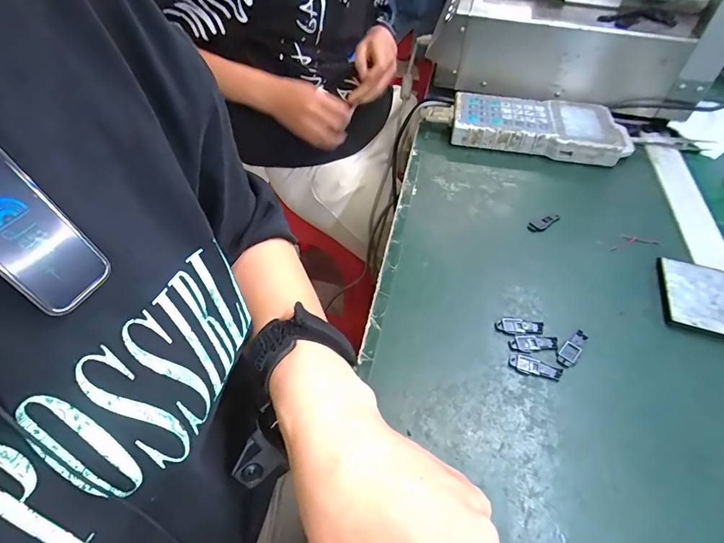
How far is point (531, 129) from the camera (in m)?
0.533
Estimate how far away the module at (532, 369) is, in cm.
33.5
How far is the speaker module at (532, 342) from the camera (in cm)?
34.9
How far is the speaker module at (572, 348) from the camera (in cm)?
34.6
